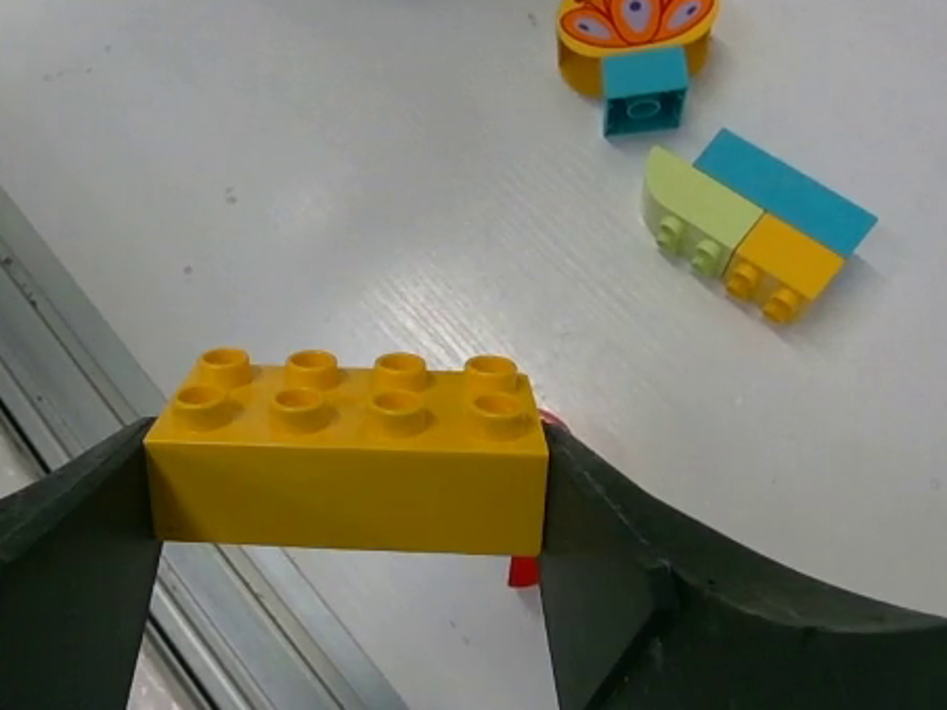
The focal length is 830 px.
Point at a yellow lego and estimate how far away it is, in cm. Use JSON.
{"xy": [306, 451], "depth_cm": 12.6}
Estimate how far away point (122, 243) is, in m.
0.39
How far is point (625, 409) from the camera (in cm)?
31.8
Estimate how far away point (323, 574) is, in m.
0.33
